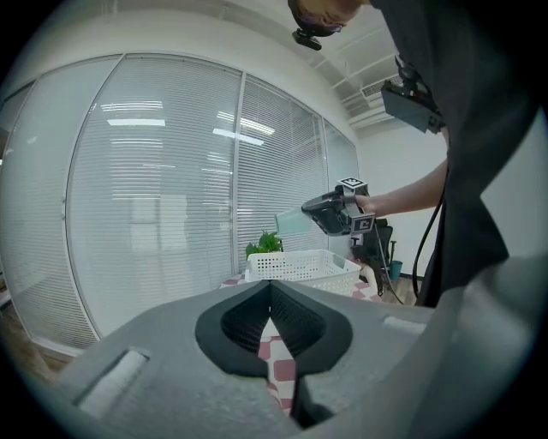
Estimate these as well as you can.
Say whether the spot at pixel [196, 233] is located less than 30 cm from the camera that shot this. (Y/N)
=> N
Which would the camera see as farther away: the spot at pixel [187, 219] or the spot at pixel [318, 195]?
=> spot at pixel [318, 195]
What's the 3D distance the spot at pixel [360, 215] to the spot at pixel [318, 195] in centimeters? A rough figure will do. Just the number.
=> 115
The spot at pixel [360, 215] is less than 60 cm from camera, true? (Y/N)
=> Y
